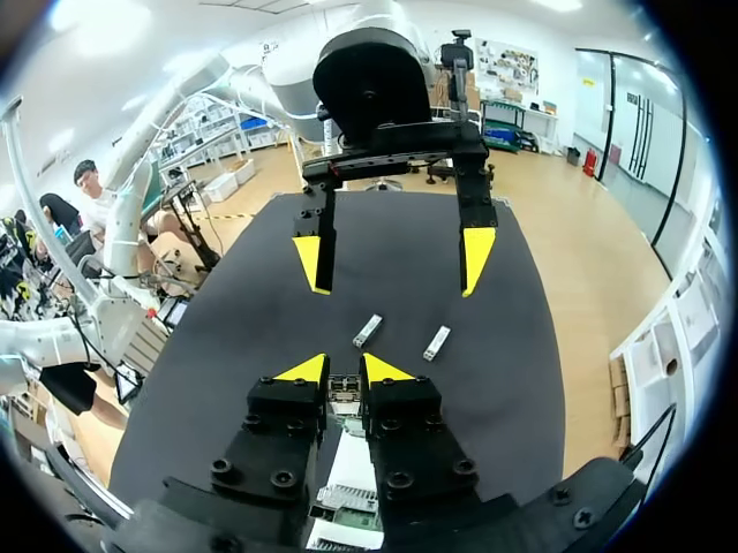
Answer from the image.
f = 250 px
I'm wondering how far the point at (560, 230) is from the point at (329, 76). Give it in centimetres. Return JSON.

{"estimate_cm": 225.4}

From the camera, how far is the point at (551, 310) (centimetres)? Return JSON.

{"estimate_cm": 104.7}

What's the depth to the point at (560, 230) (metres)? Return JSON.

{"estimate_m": 1.481}

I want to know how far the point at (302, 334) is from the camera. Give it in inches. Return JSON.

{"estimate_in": 14.0}

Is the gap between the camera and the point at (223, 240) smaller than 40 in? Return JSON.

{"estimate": false}

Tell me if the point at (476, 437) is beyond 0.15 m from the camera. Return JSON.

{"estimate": true}

